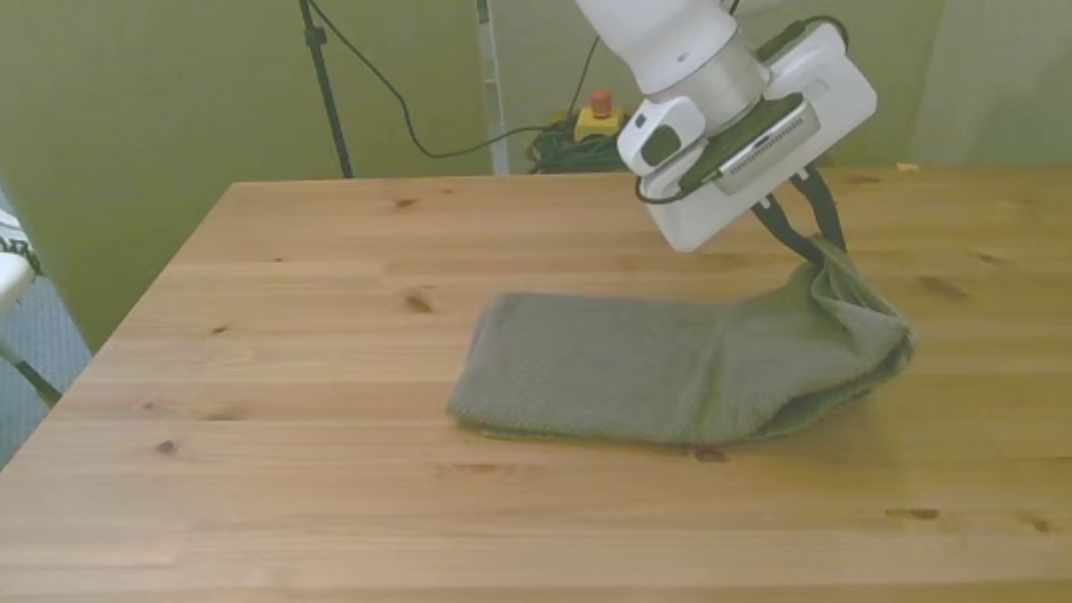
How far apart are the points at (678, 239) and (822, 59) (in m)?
0.176
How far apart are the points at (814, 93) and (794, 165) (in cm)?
5.8
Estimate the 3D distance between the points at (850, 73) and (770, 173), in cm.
9.6
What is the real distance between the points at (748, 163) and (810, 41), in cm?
10.4
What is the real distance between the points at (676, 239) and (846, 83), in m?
0.177
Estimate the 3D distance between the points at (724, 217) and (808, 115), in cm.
10.2
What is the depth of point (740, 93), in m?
0.576
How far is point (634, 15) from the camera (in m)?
0.550
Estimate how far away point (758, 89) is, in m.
0.583
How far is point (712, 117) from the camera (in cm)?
58.1
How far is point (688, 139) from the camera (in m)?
0.591
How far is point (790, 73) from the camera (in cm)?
60.0
